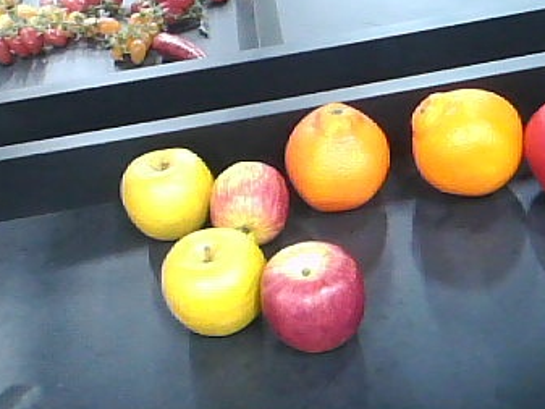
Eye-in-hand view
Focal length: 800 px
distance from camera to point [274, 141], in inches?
29 in
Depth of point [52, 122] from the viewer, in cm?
83 cm
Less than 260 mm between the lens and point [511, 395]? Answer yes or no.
No
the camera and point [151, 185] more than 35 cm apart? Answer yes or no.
Yes
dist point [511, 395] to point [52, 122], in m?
0.53 m
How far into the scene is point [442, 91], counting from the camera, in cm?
72 cm
